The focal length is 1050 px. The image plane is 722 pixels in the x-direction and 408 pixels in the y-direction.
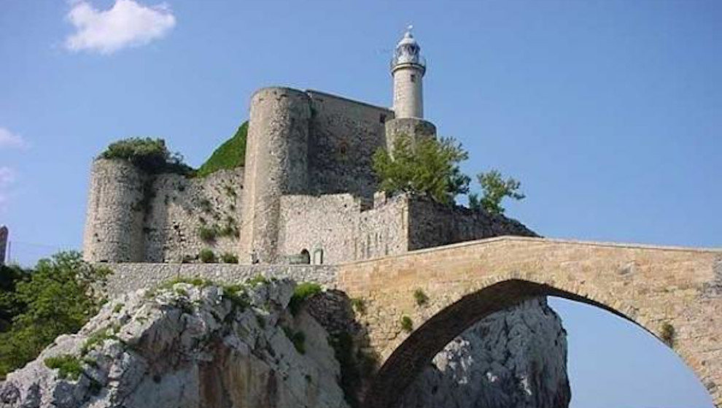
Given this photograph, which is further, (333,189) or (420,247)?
(333,189)

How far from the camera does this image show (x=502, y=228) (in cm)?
4172

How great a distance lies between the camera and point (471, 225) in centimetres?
3984

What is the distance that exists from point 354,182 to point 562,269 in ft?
68.8

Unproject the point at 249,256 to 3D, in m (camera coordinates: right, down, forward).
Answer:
(-4.91, 2.32, 46.19)

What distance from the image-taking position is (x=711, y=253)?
2686cm

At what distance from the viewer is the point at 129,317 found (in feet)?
94.5

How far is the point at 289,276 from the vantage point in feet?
114

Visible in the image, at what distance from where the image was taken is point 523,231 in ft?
141

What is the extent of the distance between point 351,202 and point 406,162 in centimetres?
348

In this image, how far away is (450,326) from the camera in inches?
1334

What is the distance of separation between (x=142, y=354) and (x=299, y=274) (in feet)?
27.0

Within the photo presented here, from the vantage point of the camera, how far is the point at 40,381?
2658 cm

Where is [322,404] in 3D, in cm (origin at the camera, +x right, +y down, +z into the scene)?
(-119, 621, 3238)

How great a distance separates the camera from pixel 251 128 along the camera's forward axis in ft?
160

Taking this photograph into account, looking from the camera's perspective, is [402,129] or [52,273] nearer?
[52,273]

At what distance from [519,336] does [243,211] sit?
14003 millimetres

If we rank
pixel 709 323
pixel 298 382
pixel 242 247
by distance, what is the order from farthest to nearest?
pixel 242 247
pixel 298 382
pixel 709 323

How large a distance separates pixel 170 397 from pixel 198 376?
124cm

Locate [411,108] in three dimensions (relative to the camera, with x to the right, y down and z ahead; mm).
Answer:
(2647, -4990, 54625)

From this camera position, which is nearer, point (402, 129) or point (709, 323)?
point (709, 323)

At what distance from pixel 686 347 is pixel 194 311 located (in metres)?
13.4

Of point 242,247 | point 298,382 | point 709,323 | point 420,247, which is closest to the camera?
point 709,323
